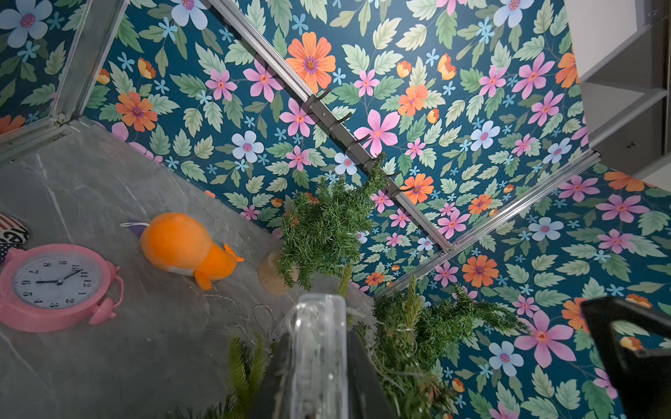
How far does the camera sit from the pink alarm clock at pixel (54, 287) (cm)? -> Around 32 cm
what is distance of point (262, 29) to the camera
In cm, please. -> Around 52 cm
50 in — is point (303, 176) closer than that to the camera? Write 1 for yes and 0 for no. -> 1
